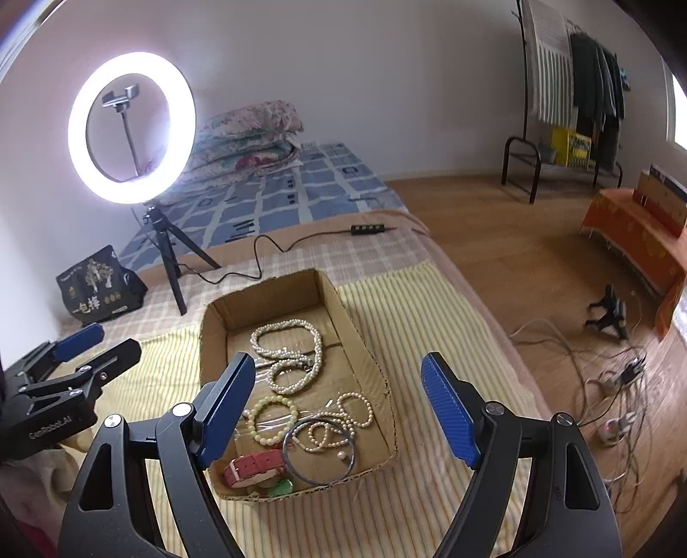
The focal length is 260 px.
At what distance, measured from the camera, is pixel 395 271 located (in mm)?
429

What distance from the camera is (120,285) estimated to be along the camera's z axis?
41.6cm

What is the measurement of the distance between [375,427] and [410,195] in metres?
1.437

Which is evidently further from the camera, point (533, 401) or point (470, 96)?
point (470, 96)

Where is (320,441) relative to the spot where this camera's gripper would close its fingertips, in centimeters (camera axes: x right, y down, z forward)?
(-1.9, 12.3, 10.7)

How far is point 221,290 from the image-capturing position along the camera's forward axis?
1.501ft

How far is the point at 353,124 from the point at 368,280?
1.373m

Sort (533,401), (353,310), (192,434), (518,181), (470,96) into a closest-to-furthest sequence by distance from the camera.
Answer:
(192,434) < (533,401) < (353,310) < (470,96) < (518,181)

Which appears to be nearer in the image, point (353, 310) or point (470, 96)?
point (353, 310)

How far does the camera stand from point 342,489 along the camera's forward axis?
0.200m

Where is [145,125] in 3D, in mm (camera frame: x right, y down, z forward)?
(-287, -238, 260)

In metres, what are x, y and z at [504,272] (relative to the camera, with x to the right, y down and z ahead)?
(0.637, -0.050, 0.866)

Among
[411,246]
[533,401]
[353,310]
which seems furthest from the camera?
[411,246]

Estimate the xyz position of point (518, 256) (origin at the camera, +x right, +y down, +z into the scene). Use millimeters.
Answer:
(761, -122, 926)

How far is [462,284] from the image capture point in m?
0.410

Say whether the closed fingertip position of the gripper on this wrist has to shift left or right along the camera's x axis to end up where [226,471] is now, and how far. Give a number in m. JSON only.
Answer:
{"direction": "left", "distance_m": 0.100}

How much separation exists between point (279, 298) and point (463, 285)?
0.299 metres

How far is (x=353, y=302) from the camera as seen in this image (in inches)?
15.21

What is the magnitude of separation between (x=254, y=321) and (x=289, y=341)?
0.067 meters

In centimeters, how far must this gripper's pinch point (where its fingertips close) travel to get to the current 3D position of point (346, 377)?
18.0

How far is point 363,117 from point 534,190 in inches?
45.18

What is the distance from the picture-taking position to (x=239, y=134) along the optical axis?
899 mm

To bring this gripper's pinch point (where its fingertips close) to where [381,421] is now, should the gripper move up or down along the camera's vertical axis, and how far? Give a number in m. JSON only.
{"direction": "down", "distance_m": 0.098}

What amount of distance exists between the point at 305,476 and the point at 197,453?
203 mm

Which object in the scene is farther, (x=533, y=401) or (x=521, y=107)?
(x=521, y=107)

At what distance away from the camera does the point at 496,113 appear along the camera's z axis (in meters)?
1.355

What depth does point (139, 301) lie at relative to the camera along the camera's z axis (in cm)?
45.5
